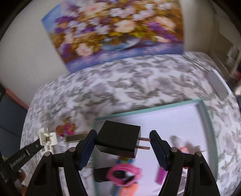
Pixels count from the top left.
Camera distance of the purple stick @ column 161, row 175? 14.2 cm.
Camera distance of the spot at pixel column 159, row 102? 23.6 cm.
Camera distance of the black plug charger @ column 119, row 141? 10.3 cm.
